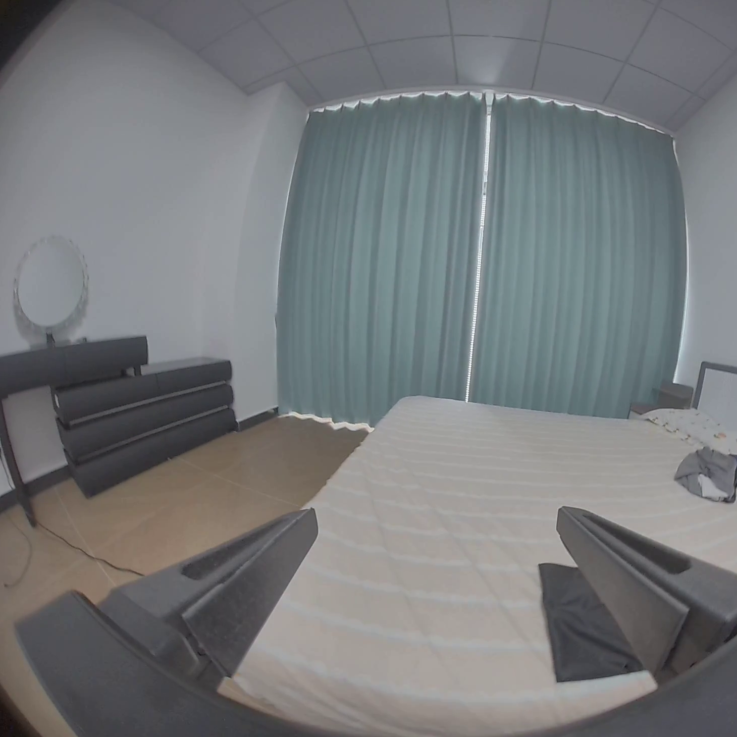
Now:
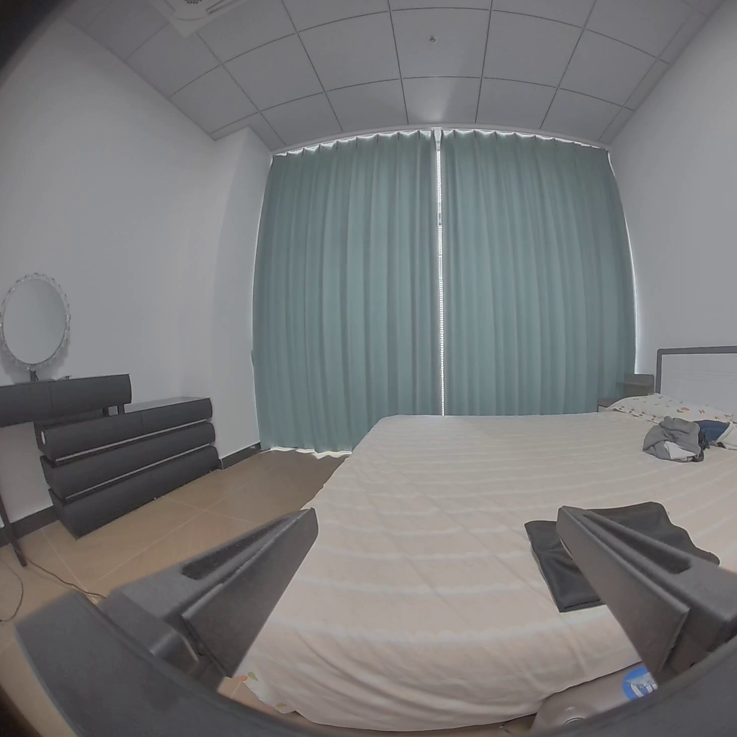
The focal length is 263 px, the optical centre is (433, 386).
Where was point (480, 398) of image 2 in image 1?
[508, 385]
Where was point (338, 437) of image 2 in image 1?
[357, 410]
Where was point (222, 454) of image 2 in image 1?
[240, 417]
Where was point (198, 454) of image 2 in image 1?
[215, 416]
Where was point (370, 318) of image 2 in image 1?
[400, 289]
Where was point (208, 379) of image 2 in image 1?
[229, 340]
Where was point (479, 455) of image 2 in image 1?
[500, 460]
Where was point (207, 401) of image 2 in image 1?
[227, 363]
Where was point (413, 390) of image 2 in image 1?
[438, 369]
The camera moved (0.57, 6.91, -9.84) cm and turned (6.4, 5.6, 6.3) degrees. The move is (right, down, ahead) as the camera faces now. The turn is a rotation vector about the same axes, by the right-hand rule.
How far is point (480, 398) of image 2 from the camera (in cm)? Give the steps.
Same point in image 1: (508, 385)
Lens distortion: small
Without the rotation = (508, 385) rotated by (-6.4, -5.6, -6.3) degrees = (482, 407)
Parallax in y = 407 − 398 = 9 px, too small to triangulate
Estimated depth ≈ 200.6 cm
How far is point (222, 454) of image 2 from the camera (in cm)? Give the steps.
Same point in image 1: (240, 417)
Lens distortion: too large to triangulate
Estimated depth ≈ 165.9 cm
